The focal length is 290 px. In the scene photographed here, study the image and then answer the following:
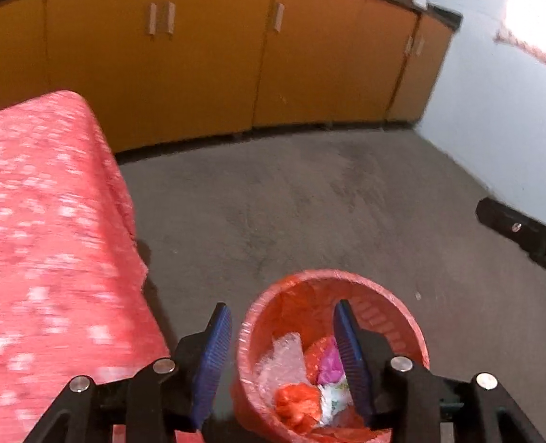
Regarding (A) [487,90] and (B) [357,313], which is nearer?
(B) [357,313]

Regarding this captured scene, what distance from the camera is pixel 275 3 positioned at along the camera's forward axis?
0.83 meters

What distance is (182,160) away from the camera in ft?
3.54

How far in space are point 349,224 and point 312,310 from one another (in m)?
0.53

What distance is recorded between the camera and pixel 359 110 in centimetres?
138.7

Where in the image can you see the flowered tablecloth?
(22, 259)

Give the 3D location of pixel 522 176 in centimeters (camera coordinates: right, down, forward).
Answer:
(130.9, -25.8, 112.3)

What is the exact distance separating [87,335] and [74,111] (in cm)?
30.4

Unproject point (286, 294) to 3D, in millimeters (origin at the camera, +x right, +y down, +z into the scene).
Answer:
(20, 109, 429)

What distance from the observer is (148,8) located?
665 millimetres

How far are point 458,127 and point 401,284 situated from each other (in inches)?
47.14

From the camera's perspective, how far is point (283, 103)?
116.6 cm

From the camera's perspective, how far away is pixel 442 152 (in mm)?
1568

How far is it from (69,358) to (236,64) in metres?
1.06

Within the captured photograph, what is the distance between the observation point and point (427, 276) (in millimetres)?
839

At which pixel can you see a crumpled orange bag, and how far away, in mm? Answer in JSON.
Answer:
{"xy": [297, 405], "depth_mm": 335}

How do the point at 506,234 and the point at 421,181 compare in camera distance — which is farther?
the point at 421,181

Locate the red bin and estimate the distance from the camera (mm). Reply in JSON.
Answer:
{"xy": [400, 331], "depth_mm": 420}

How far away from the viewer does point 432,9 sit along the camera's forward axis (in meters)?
1.25

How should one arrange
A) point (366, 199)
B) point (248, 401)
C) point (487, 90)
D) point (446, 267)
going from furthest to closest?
point (487, 90)
point (366, 199)
point (446, 267)
point (248, 401)
